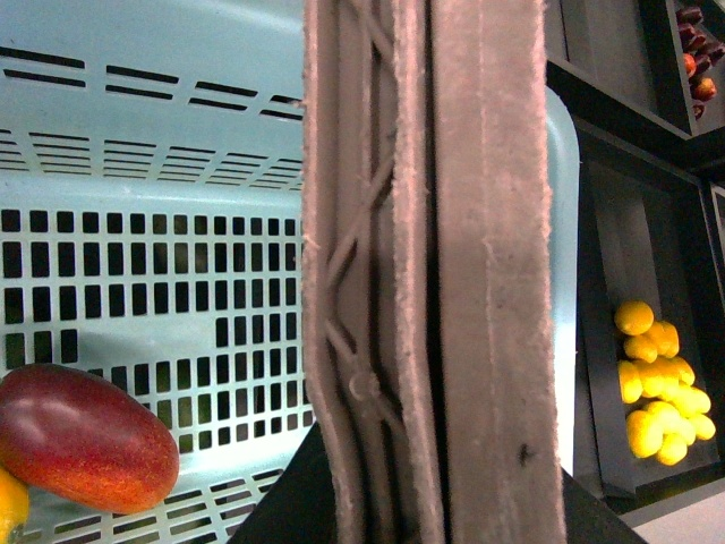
<question>Assess if the surface at [37, 345] is at a larger distance from the camera than the mango located at [85, 435]. Yes or no?</question>
<answer>yes</answer>
<question>Assess if the surface at [102, 299] is at a larger distance from the camera than the surface at [146, 47]. Yes or no?</question>
<answer>yes</answer>
<question>Assess if the surface at [130, 279] is at a larger distance from the camera than the surface at [342, 30]. Yes or no?</question>
<answer>yes</answer>
<question>Assess if the surface at [340, 368] is at a larger distance from the camera than the surface at [102, 203]. Yes or no?</question>
<answer>no</answer>
